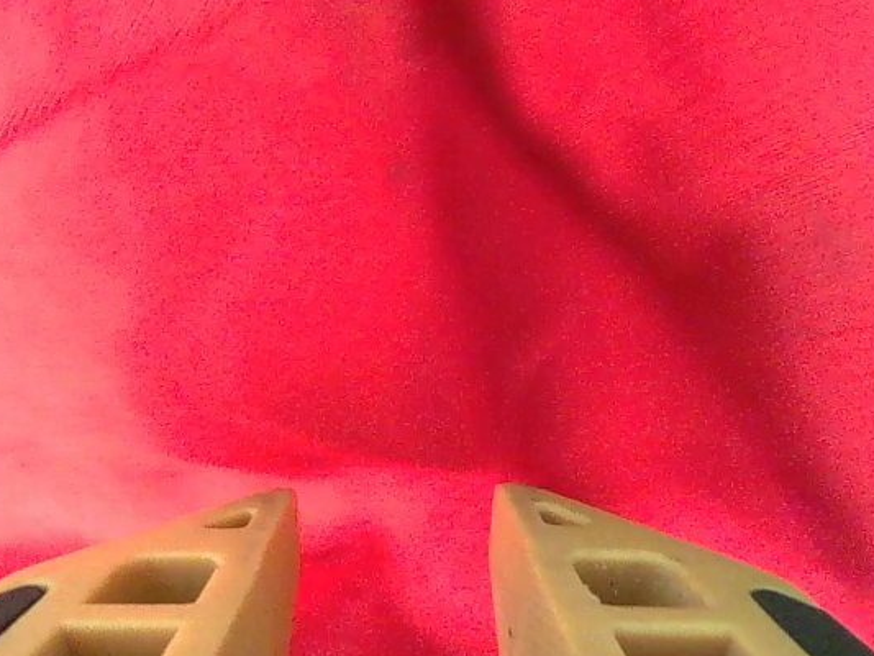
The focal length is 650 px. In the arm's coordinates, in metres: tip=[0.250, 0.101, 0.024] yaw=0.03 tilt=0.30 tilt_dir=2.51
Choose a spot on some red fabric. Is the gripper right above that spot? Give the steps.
Red fabric: pixel (432, 189)
Spot straight below the gripper: (408, 491)
Error right in the picture ~ 0.002 m
Error up in the picture ~ 0.046 m
Picture right, in the arm's axes = (cos(yaw), sin(yaw)) = (cos(0.03), sin(0.03)) = (1.000, 0.030)
Picture up, in the arm's axes = (-sin(yaw), cos(yaw)) = (-0.030, 1.000)
Move = error right * picture right + error up * picture up = 0.002 * (1.000, 0.030) + 0.046 * (-0.030, 1.000) = (0.001, 0.046) m
New position = tip + move = (0.250, 0.101) + (0.001, 0.046) = (0.251, 0.147) m
Length of the move = sqrt(0.001**2 + 0.046**2) = 0.046 m
Lined up (within 0.02 m)? 0.046 >= 0.02, so no
